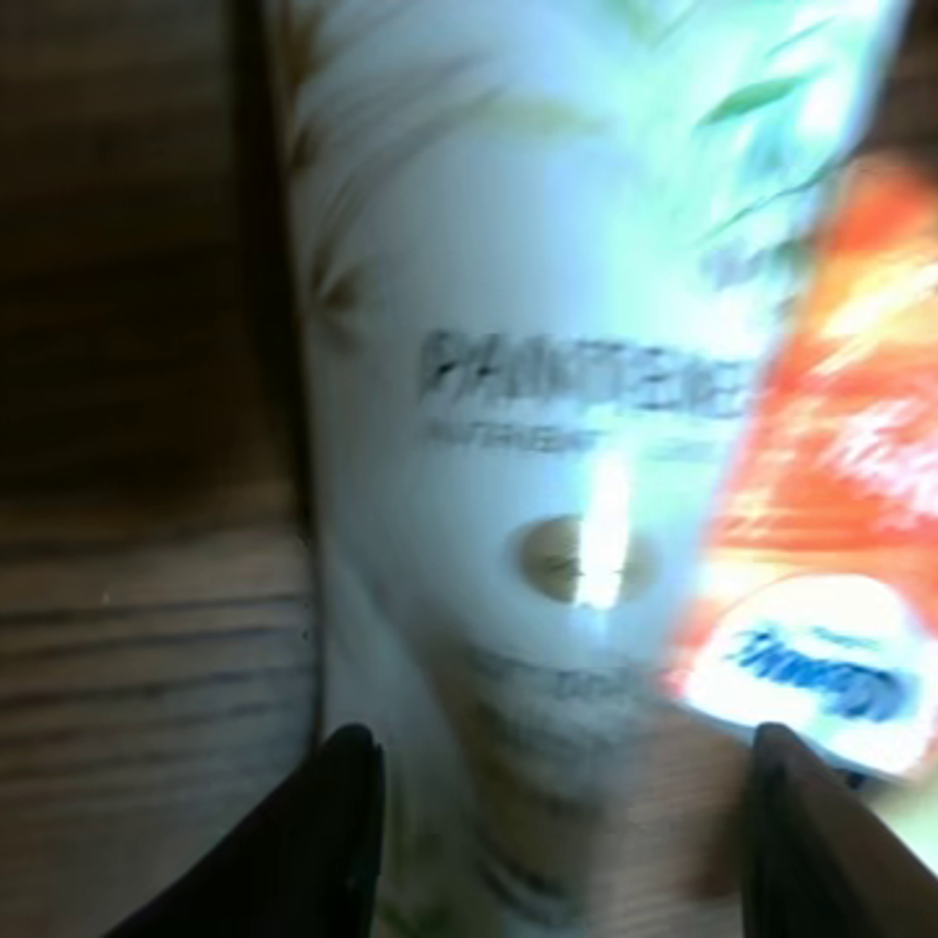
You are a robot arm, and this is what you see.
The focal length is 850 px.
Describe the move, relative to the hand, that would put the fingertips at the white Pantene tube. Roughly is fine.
Should be 0cm right, 6cm up and 1cm forward.

